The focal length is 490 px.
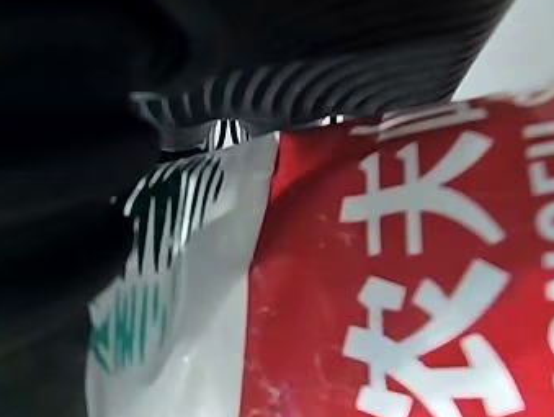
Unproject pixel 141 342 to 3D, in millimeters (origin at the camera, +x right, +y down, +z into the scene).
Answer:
(-20, 19, 68)

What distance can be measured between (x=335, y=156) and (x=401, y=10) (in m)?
0.018

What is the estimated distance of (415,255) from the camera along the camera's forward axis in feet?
0.202

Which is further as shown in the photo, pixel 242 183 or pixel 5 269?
pixel 242 183

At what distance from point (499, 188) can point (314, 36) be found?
0.097ft

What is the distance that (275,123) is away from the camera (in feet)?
0.280

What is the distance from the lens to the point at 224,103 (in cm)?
7.8

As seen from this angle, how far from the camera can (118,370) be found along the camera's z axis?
0.224 feet

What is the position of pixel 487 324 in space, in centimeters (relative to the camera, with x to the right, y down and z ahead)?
(2.4, 1.3, 5.7)

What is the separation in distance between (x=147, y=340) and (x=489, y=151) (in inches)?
2.03

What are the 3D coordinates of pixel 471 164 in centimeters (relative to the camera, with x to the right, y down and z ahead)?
(2.4, -0.5, 6.5)

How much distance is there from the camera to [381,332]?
2.34 inches

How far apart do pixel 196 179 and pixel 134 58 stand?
0.077 ft

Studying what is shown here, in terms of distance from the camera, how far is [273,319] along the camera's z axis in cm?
6.4

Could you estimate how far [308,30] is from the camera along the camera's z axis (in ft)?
0.217

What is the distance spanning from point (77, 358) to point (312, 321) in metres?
0.033

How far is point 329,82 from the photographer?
0.078 m

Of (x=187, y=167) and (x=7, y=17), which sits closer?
(x=7, y=17)

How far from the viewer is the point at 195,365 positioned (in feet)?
0.211

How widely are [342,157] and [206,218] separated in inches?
0.81
